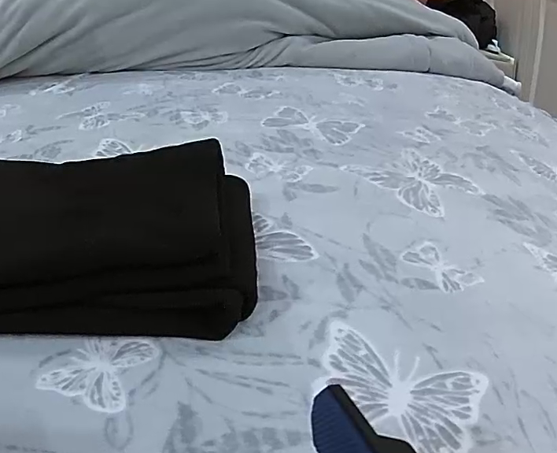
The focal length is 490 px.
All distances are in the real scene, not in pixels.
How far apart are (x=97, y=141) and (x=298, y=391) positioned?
17.00 inches

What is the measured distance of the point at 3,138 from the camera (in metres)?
0.57

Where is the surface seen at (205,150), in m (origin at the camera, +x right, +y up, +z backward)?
(-0.058, 0.063, -0.393)

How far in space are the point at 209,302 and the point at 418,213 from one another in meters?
0.27

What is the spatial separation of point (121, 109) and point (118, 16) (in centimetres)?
27.4

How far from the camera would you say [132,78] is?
86.2cm

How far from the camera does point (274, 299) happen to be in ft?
1.09

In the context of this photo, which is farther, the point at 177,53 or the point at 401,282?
the point at 177,53

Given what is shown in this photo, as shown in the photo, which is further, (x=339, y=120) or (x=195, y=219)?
(x=339, y=120)

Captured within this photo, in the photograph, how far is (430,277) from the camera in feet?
1.23

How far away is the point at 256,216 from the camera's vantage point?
0.43 metres

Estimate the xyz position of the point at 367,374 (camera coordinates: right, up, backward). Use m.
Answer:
(0.058, -0.087, -0.283)

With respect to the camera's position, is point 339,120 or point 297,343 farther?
point 339,120

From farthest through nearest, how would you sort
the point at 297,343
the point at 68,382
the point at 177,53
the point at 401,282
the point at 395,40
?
the point at 395,40, the point at 177,53, the point at 401,282, the point at 297,343, the point at 68,382

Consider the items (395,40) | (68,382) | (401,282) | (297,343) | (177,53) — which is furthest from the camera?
(395,40)

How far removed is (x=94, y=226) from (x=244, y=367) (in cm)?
13.0

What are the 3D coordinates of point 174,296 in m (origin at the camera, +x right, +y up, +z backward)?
(-0.062, -0.042, -0.283)

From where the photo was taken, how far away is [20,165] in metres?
0.39

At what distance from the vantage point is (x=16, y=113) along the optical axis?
67.9 cm

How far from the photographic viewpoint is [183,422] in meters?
0.24

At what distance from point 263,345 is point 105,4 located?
0.78m

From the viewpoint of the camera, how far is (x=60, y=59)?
2.784 feet

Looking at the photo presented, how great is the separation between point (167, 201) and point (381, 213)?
0.22m
